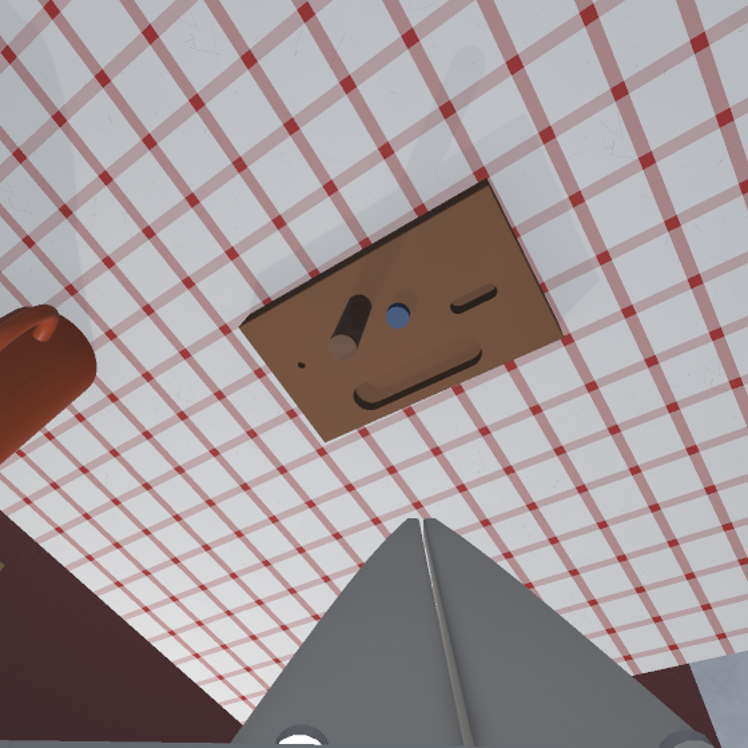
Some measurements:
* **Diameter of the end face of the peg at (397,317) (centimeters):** 1.3
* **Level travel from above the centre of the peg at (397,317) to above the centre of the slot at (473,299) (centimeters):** 4.3
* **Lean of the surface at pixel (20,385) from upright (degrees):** 0
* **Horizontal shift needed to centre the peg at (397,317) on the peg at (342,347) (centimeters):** 2.3
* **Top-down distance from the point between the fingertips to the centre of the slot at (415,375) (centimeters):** 6.8
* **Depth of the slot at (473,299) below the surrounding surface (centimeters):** 1.2
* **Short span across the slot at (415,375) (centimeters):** 2.0
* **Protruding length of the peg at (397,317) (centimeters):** 0.6
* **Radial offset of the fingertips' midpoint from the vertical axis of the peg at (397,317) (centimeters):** 3.5
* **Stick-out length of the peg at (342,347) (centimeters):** 5.4
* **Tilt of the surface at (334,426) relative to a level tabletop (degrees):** 0
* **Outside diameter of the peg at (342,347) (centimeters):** 1.4
